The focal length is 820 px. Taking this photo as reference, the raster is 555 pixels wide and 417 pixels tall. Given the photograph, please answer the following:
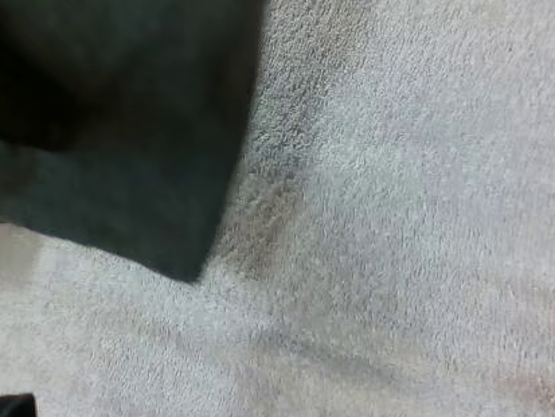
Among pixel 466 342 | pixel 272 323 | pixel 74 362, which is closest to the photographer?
pixel 466 342

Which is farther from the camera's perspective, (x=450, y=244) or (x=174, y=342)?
(x=174, y=342)

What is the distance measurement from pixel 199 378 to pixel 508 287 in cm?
16.6

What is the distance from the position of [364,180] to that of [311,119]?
0.050 meters

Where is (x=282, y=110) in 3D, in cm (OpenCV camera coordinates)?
(0.3, -5.2, 44.6)

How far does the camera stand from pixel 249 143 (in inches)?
17.80

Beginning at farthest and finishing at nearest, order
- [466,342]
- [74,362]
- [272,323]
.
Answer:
[74,362], [272,323], [466,342]

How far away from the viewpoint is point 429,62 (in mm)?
410

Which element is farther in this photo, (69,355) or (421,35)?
(69,355)

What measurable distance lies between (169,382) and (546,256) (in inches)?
8.00

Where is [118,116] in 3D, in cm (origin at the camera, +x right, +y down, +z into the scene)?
(-6.3, -3.7, 32.8)

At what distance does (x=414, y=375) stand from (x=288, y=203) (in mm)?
113

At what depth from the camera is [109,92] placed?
324mm

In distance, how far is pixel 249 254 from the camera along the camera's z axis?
16.96 inches

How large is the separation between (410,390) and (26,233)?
10.96 inches

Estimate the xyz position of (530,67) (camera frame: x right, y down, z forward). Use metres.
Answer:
(0.115, -0.064, 0.383)

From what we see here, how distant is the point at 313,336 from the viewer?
1.306ft

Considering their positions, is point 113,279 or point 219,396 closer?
point 219,396

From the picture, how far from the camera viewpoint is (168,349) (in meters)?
0.440

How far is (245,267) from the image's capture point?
0.429 m

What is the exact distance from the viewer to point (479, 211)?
1.229 feet

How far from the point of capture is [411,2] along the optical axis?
425 millimetres

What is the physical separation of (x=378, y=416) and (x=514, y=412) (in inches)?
2.40
